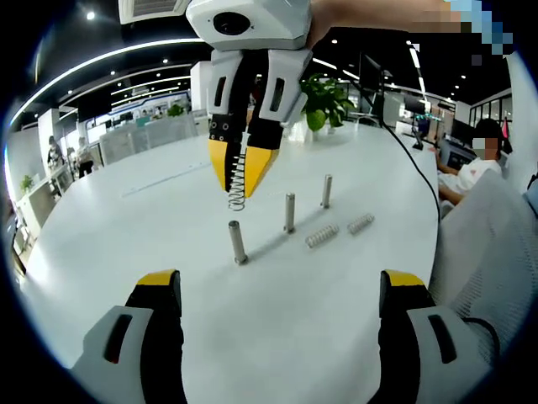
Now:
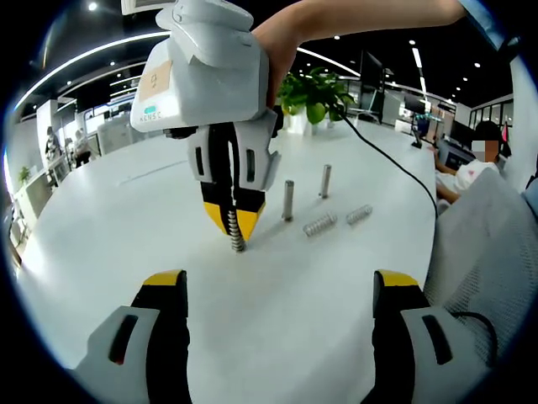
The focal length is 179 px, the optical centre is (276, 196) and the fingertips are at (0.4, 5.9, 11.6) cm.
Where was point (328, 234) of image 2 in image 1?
[330, 244]
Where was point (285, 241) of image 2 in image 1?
[287, 253]
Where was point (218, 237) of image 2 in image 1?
[220, 250]
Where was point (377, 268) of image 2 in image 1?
[384, 268]
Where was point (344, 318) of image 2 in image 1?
[350, 324]
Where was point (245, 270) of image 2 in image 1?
[248, 282]
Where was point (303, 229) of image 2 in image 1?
[305, 240]
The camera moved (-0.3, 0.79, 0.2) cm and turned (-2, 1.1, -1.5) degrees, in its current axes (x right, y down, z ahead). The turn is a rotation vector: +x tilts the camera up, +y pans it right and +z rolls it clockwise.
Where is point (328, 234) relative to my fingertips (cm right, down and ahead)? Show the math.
In image 1: (330, 244)
Lens distortion: small
Corrected for the turn = (330, 244) rotated by (2, -1.1, 1.5) degrees = (325, 238)
Parallax in y = 238 - 234 = 4 px, too small to triangulate
Estimated depth ≈ 22.5 cm
Right of the camera ≈ 6.9 cm
Down from the camera ≈ 4.9 cm
From the fingertips = (right, down, depth) - fingertips = (6.9, 4.9, 22.5) - (0.4, 5.9, 11.6) = (6.5, -1.0, 10.9) cm
Between the fingers? no
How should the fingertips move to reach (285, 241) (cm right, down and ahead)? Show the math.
In image 1: (287, 253)
Lens distortion: small
Corrected for the turn = (287, 253) rotated by (2, -1.1, 1.5) degrees = (282, 246)
Parallax in y = 246 - 241 = 5 px, too small to triangulate
Estimated depth ≈ 21.3 cm
Right of the camera = (x - centre x) * depth / focal length = (285 - 276) * 21.3 / 179 = 1.1 cm
Down from the camera = (y - centre y) * depth / focal length = (241 - 196) * 21.3 / 179 = 5.4 cm
From the fingertips = (right, down, depth) - fingertips = (1.1, 5.4, 21.3) - (0.4, 5.9, 11.6) = (0.7, -0.5, 9.7) cm
Between the fingers? no
